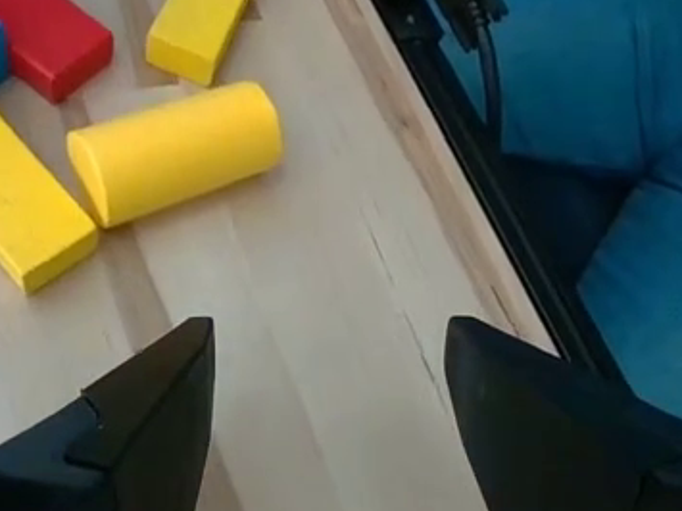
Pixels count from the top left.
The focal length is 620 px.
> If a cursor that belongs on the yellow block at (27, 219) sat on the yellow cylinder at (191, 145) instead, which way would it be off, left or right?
right
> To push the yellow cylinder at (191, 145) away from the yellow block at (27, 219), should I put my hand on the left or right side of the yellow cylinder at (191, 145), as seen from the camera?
left
